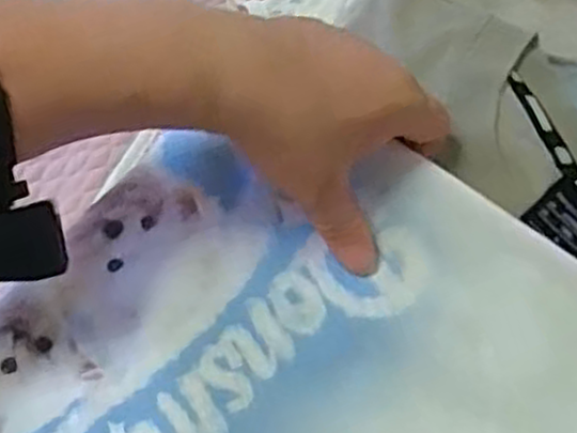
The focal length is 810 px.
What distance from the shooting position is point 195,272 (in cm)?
37.6

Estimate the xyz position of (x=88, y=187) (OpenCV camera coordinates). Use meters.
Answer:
(-0.093, -0.013, 0.371)

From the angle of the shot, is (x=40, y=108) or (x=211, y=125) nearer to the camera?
(x=40, y=108)

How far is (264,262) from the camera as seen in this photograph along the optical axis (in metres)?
0.380

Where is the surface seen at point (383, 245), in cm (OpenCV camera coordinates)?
(4.3, 1.3, 39.1)

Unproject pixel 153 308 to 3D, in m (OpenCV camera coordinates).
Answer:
(-0.062, 0.042, 0.371)

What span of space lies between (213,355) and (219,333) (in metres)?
0.010

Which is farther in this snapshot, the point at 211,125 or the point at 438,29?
the point at 438,29

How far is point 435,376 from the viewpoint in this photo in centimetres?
37.8

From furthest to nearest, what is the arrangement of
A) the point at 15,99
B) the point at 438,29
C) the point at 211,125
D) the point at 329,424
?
the point at 438,29, the point at 329,424, the point at 211,125, the point at 15,99

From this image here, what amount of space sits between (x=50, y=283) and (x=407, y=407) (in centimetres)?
16.9

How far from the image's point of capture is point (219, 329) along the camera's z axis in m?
0.368

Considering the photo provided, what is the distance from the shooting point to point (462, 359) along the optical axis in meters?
0.382

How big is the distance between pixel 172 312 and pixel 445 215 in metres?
0.134

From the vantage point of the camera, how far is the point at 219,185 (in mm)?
391

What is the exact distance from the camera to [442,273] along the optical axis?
1.278 ft

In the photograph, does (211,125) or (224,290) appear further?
(224,290)

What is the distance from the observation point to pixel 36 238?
297mm

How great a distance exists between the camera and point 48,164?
0.355 metres

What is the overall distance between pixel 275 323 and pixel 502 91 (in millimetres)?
168

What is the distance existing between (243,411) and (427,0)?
0.787ft

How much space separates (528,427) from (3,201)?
24.5cm

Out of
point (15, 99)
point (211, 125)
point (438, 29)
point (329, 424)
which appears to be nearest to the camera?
point (15, 99)
